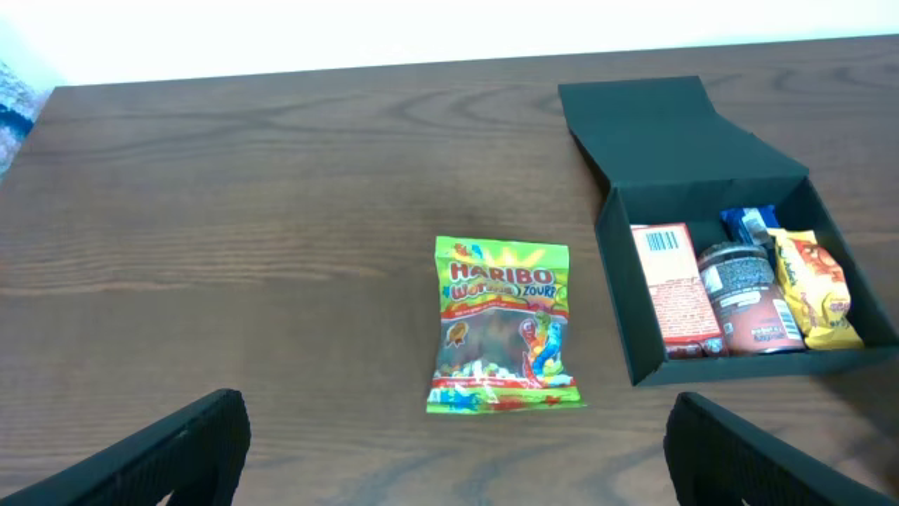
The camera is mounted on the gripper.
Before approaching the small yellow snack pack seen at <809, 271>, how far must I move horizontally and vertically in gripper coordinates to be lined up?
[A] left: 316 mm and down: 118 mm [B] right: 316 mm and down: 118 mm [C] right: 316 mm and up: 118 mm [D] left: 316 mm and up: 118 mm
[B] right: 316 mm and down: 118 mm
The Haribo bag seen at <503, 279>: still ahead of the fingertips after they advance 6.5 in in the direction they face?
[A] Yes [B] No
[A] Yes
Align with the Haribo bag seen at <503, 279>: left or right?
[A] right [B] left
[A] right
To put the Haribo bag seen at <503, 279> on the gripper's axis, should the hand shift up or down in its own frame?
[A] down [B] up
[A] down
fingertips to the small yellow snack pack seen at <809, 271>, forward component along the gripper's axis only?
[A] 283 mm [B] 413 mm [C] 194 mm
[A] 283 mm
